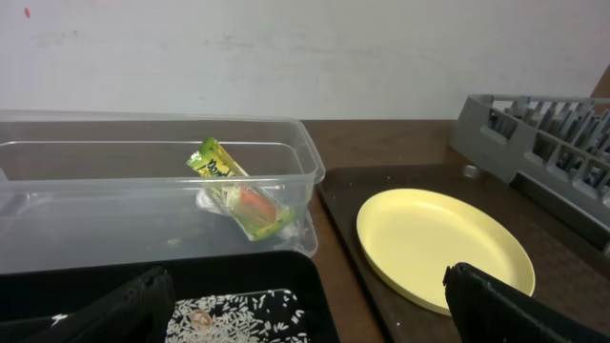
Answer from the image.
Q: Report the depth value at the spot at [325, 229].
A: 14.1 inches
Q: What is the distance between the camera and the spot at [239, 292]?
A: 10.7 inches
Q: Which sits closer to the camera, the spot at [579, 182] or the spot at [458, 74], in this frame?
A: The spot at [579, 182]
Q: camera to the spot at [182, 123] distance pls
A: 13.5 inches
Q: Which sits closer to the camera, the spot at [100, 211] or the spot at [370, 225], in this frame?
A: The spot at [100, 211]
